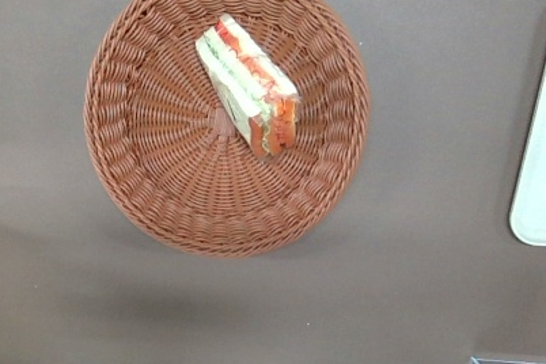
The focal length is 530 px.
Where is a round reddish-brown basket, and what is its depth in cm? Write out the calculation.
Location: (171, 159)
Opposite edges: (92, 65), (359, 154)
Apparent span = sqrt((359 - 92)**2 + (154 - 65)**2) = 281 px
Physical span ~ 29.0 cm
Depth = focal length * physical span / apparent span = 530 * 29.0 / 281 = 54.7 cm
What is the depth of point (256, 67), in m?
0.488
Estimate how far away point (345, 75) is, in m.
0.531
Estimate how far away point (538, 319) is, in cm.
63.0
